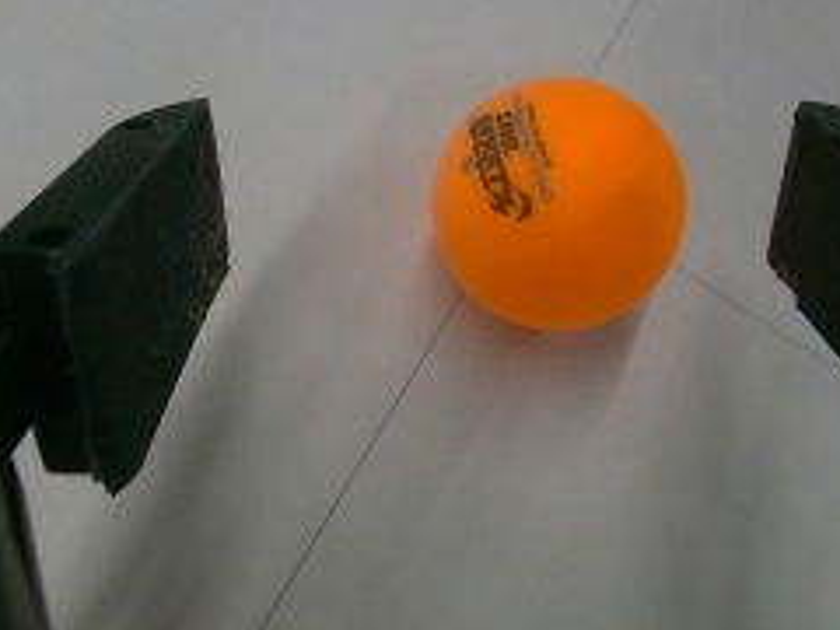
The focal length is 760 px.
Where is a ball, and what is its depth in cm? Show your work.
Pixel: (558, 187)
Edges: (432, 204), (684, 204)
Size in the image = 684 - 432 = 252 px
Actual size ≈ 3.8 cm
Distance = focal length × actual size / size in the image = 760 × 3.8 / 252 = 11.5 cm
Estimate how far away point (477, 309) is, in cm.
13.5
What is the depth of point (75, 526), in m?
0.106
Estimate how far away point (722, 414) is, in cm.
13.6
